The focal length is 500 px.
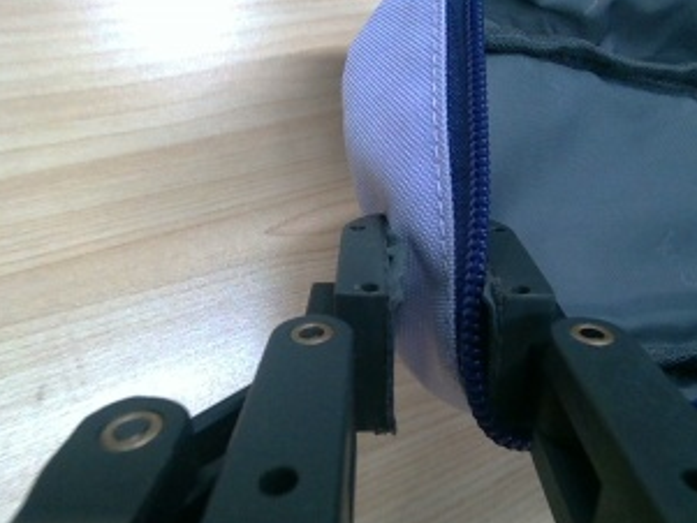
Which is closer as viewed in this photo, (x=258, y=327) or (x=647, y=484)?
(x=647, y=484)

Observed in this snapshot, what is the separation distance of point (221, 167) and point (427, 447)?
12.7cm

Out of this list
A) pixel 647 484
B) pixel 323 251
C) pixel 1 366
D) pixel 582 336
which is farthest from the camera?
pixel 323 251

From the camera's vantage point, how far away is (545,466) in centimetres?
7.3

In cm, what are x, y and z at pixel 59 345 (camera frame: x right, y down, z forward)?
(-8.6, 2.5, 15.7)

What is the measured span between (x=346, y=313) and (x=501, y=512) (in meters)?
0.126

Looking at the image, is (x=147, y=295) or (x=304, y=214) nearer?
(x=147, y=295)

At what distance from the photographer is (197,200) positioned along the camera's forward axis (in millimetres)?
188

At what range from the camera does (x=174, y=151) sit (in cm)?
19.5

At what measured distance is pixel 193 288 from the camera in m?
0.174

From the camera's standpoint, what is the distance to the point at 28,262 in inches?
6.53

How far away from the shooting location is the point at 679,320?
0.535 ft

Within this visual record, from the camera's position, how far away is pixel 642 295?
158mm

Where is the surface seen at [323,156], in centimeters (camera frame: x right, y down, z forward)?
(-1.0, -4.3, 21.0)

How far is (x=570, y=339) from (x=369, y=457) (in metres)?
0.109

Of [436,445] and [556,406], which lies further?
[436,445]

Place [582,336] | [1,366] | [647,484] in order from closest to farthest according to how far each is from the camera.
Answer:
[647,484] → [582,336] → [1,366]

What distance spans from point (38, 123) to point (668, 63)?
0.756 feet

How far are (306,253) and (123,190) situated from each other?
0.220 ft

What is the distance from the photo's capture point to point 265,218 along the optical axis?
0.191 meters

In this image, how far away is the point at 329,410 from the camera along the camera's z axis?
59mm

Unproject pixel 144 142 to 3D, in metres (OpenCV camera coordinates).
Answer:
(-0.075, -0.044, 0.194)

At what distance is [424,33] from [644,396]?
0.215 ft
